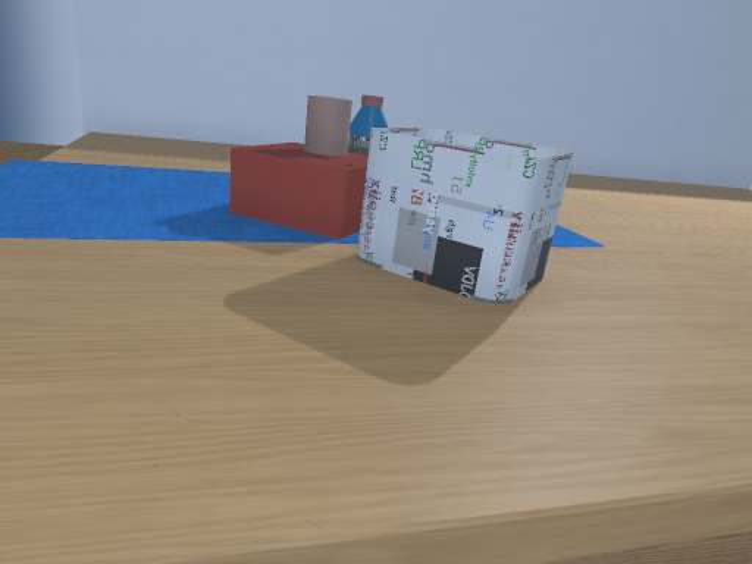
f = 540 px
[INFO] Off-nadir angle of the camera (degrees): 70
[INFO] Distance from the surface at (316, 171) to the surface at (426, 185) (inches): 6
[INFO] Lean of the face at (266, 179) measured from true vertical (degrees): 0
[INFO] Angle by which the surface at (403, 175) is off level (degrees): 90
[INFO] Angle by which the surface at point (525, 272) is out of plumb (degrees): 0
